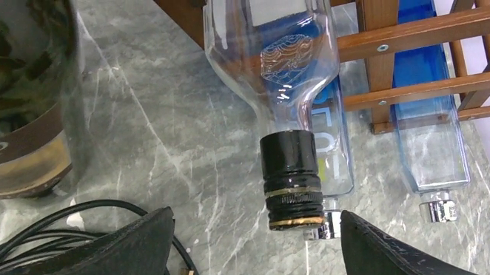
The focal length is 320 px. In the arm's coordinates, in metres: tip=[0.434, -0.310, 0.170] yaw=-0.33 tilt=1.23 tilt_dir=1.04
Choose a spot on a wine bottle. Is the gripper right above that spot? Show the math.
Wine bottle: pixel (20, 120)
Going straight down, the gripper lands at: (177, 243)
Gap right in the image ~ -0.092 m
Gap up in the image ~ 0.017 m
Image right, in the arm's axes = (cos(yaw), sin(yaw)) = (cos(-0.33), sin(-0.33)) = (0.946, -0.324)
Image up, in the arm's axes = (-sin(yaw), cos(yaw)) = (0.324, 0.946)
Move = gap right * image right + gap up * image up = -0.092 * (0.946, -0.324) + 0.017 * (0.324, 0.946) = (-0.082, 0.046) m
New position = tip + move = (0.434, -0.310) + (-0.082, 0.046) = (0.352, -0.264) m
Length of the move = sqrt((-0.082)**2 + 0.046**2) = 0.094 m
Lined up (within 0.02 m)? 0.094 >= 0.02, so no
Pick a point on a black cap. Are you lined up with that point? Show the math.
Black cap: pixel (292, 188)
Going straight down, the gripper lands at: (177, 243)
Gap right in the image ~ 0.014 m
Gap up in the image ~ 0.013 m
Image right, in the arm's axes = (cos(yaw), sin(yaw)) = (cos(-0.33), sin(-0.33)) = (0.946, -0.324)
Image up, in the arm's axes = (-sin(yaw), cos(yaw)) = (0.324, 0.946)
Move = gap right * image right + gap up * image up = 0.014 * (0.946, -0.324) + 0.013 * (0.324, 0.946) = (0.017, 0.008) m
New position = tip + move = (0.434, -0.310) + (0.017, 0.008) = (0.451, -0.302) m
Length of the move = sqrt(0.017**2 + 0.008**2) = 0.019 m
Lined up (within 0.02 m)? 0.019 < 0.02, so yes
